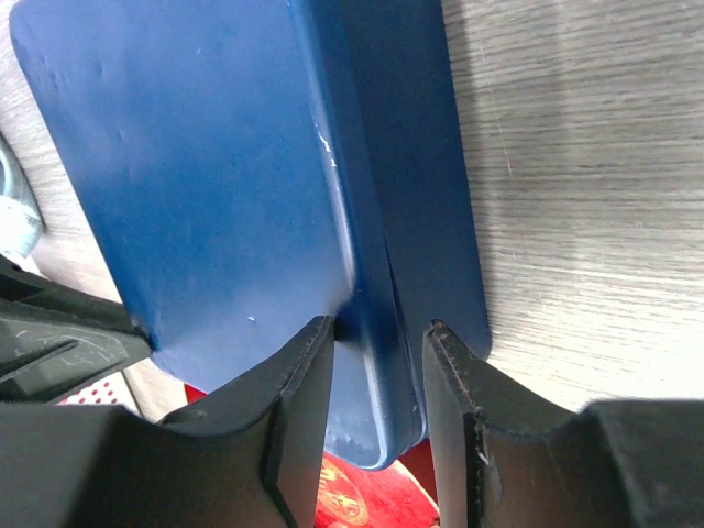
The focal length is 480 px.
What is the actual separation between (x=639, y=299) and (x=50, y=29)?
241 mm

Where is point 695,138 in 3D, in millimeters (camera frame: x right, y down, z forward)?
(92, -34, 120)

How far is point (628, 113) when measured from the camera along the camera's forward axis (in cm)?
12.9

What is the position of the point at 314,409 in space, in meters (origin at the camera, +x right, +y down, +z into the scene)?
(-0.008, 0.033, 0.108)

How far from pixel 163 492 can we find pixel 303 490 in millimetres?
57

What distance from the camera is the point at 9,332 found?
0.242 meters

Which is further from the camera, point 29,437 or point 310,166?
point 310,166

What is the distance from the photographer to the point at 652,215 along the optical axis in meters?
0.136

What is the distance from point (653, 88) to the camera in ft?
0.400

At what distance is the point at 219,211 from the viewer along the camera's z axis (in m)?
0.167

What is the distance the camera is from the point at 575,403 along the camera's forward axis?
0.184 m

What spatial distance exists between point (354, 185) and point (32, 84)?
0.187 m

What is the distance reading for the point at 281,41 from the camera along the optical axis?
119 mm

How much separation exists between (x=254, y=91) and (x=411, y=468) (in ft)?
0.644

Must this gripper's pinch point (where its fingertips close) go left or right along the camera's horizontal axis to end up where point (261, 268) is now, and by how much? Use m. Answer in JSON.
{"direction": "left", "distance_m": 0.038}

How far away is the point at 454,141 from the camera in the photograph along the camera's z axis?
0.529ft

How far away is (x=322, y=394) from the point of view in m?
0.122

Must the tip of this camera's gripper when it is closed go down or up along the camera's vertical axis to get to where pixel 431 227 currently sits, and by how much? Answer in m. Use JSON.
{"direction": "up", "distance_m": 0.032}

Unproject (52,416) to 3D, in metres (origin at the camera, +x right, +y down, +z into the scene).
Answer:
(-0.022, 0.011, 0.036)

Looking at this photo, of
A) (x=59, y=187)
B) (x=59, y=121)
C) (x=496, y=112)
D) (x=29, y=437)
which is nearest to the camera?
(x=29, y=437)

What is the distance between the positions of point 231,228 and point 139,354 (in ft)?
0.451

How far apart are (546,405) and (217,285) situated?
14.2 centimetres

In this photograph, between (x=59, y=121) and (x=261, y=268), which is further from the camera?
(x=59, y=121)

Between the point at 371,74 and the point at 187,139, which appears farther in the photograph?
the point at 187,139

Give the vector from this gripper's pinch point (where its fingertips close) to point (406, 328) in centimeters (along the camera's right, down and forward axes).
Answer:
(1.0, 0.0, 0.0)

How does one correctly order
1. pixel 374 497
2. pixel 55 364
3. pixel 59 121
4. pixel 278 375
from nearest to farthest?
pixel 278 375 → pixel 59 121 → pixel 55 364 → pixel 374 497

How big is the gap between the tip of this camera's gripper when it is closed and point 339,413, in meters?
0.038
